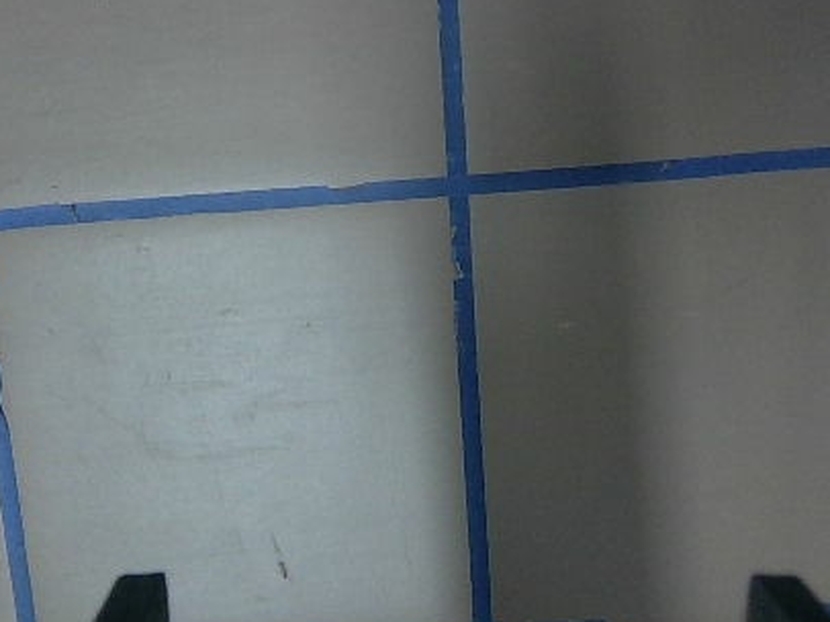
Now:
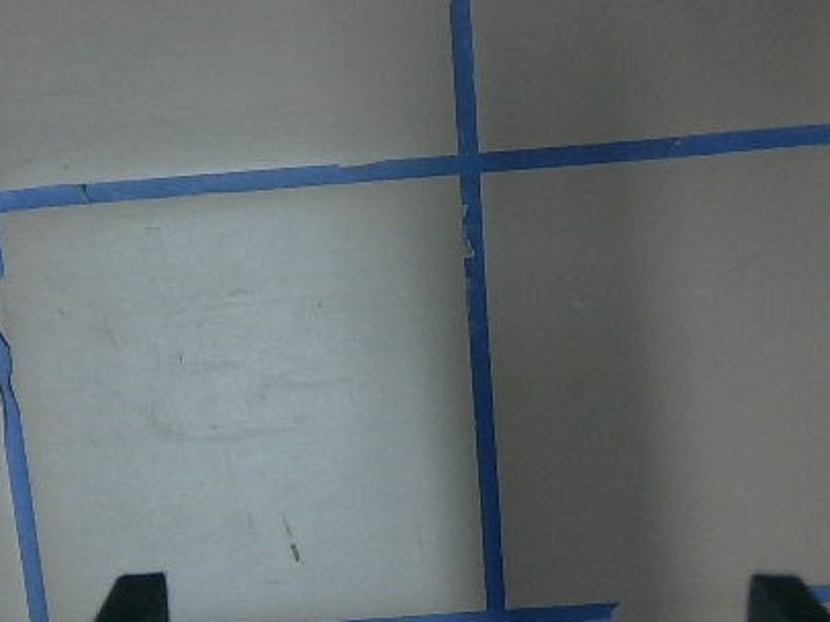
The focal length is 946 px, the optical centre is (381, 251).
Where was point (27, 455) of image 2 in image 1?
[16, 472]
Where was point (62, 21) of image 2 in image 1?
[51, 41]
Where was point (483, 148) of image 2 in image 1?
[472, 170]
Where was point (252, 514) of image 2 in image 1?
[240, 532]
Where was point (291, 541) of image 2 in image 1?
[279, 558]
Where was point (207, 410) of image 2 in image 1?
[196, 428]
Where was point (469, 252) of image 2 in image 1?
[458, 274]
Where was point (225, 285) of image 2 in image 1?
[215, 305]
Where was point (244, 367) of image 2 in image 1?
[233, 386]
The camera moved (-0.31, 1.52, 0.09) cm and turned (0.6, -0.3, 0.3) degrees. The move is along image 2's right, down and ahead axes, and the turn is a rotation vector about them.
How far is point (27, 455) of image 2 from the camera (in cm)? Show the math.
Same point in image 1: (16, 472)
Lens distortion: small
With the camera's turn undone = (16, 472) rotated by (-0.6, 0.3, -0.3) degrees = (22, 484)
Disparity in y = 484 - 455 = 29 px
Pixels from centre = 484 - 251 = 233 px
Depth = (focal length × move down - pixels from centre × move ahead) / disparity = (946 × 1.52 - 233 × 0.09) / 29 = (1437.92 - 20.97) / 29 = 1416.95 / 29 = 48.9 cm
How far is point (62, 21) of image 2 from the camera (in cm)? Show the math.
Same point in image 1: (51, 41)
Lens distortion: small
With the camera's turn undone = (51, 41) rotated by (-0.6, 0.3, -0.3) degrees = (56, 53)
Disparity in y = 53 - 21 = 32 px
Pixels from centre = 53 - 251 = -198 px
Depth = (focal length × move down - pixels from centre × move ahead) / disparity = (946 × 1.52 - (-198) × 0.09) / 32 = (1437.92 - (-17.82)) / 32 = 1455.74 / 32 = 45.5 cm
